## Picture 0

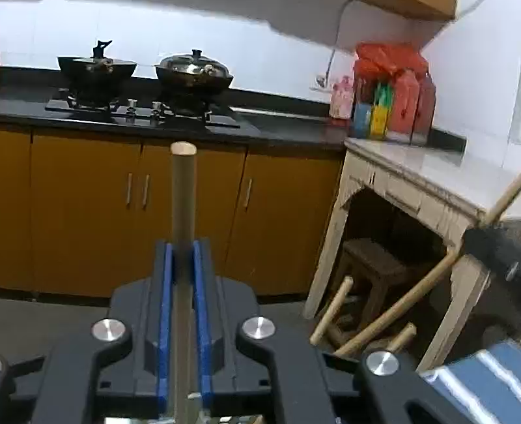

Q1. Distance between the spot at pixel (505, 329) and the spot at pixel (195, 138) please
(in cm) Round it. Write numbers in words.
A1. One hundred sixty-six centimetres

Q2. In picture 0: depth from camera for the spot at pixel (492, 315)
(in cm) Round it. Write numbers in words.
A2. One hundred seventy centimetres

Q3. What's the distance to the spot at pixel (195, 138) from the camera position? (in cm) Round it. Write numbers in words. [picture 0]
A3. One hundred thirty-four centimetres

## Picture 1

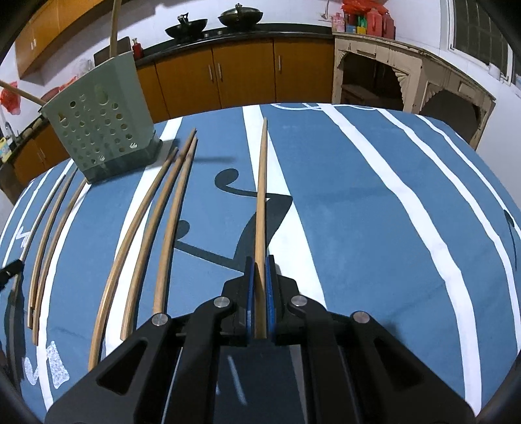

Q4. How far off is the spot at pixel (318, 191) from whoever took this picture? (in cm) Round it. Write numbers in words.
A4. Seventeen centimetres

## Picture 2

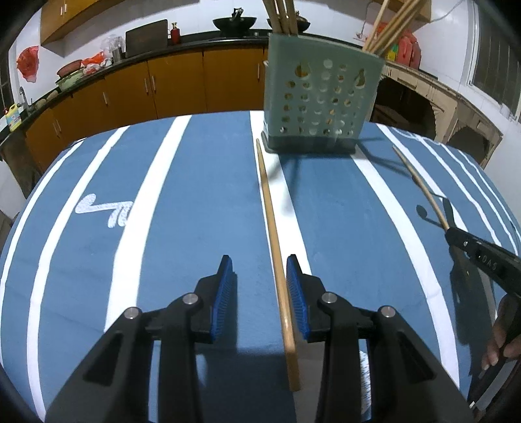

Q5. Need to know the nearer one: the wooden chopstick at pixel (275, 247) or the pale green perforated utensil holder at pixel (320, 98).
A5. The wooden chopstick

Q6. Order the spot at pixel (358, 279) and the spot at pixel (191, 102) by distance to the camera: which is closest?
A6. The spot at pixel (358, 279)

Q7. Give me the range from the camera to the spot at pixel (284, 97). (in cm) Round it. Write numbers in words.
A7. Eighteen centimetres

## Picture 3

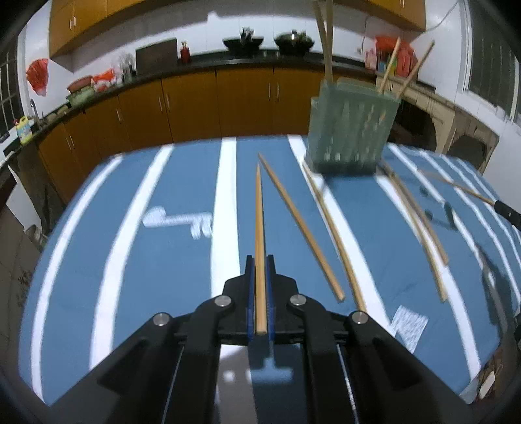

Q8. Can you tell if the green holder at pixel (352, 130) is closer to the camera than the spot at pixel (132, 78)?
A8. Yes

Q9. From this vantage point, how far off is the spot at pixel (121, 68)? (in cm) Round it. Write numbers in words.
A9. One hundred sixteen centimetres

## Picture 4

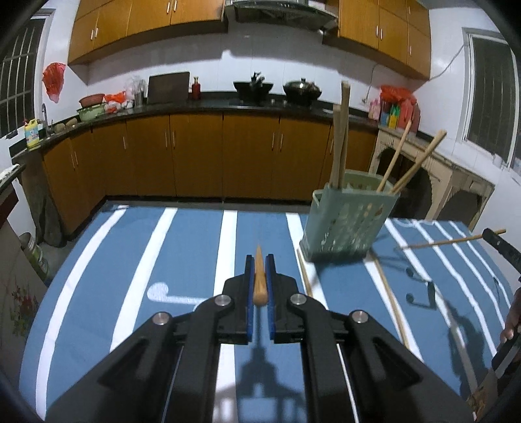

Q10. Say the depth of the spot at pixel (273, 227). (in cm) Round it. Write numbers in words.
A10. Thirty-nine centimetres

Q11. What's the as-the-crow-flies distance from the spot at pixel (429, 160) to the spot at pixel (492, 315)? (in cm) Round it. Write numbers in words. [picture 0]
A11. Ninety-one centimetres

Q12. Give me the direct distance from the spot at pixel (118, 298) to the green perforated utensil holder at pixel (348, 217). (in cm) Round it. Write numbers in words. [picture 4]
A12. Thirty-six centimetres

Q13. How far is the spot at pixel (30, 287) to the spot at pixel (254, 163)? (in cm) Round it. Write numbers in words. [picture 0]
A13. One hundred centimetres

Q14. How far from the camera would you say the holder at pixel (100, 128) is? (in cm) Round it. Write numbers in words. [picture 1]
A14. Sixteen centimetres

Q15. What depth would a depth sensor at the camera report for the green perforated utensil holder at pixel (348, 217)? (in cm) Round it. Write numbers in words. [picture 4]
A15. Twenty-seven centimetres

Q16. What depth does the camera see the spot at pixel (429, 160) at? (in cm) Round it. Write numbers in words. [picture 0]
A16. One hundred forty-five centimetres

